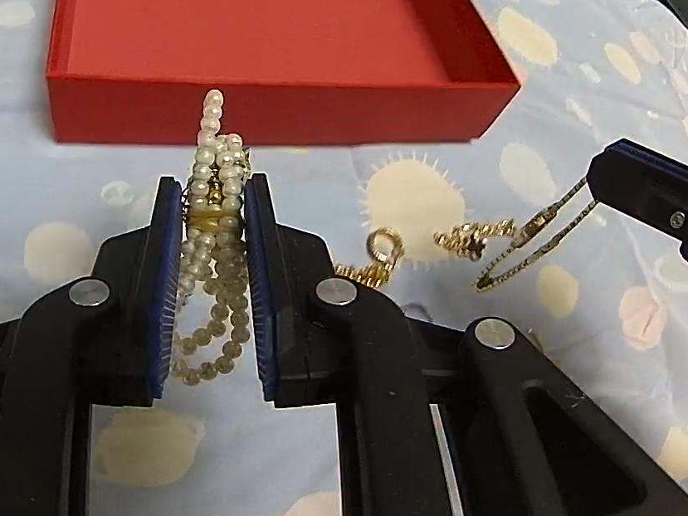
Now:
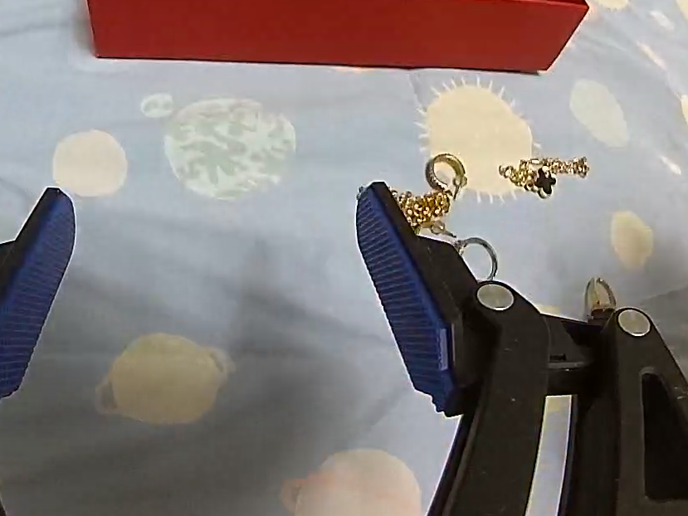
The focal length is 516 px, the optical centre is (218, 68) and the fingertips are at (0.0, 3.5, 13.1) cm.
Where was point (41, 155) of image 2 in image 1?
[11, 245]
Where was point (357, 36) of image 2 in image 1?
[302, 121]
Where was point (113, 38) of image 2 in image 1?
[71, 125]
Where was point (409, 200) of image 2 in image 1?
[352, 273]
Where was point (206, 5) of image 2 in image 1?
[160, 98]
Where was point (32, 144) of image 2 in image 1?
[1, 234]
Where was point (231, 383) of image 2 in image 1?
[206, 444]
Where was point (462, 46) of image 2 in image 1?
[400, 124]
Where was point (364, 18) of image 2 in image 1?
[309, 107]
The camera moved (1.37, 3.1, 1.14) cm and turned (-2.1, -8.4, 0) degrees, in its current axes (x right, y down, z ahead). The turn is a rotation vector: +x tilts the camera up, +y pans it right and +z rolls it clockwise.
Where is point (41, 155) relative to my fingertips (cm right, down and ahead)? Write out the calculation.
Match in image 1: (11, 245)
Lens distortion: too large to triangulate
Estimated depth ≈ 19.4 cm
Right of the camera ≈ -7.0 cm
Down from the camera ≈ 3.5 cm
Offset = (right, down, depth) − fingertips = (-7.0, 3.5, 19.4) − (0.0, 3.5, 13.1) = (-7.0, 0.0, 6.3) cm
Is that point where the fingertips would close? no
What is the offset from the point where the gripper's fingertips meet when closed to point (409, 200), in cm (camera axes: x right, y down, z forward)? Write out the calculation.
Match in image 1: (352, 273)
Lens distortion: too large to triangulate
Estimated depth ≈ 19.5 cm
Right of the camera ≈ 7.8 cm
Down from the camera ≈ 5.4 cm
Offset = (right, down, depth) − fingertips = (7.8, 5.4, 19.5) − (0.0, 3.5, 13.1) = (7.8, 1.9, 6.4) cm
Is that point where the fingertips would close? no
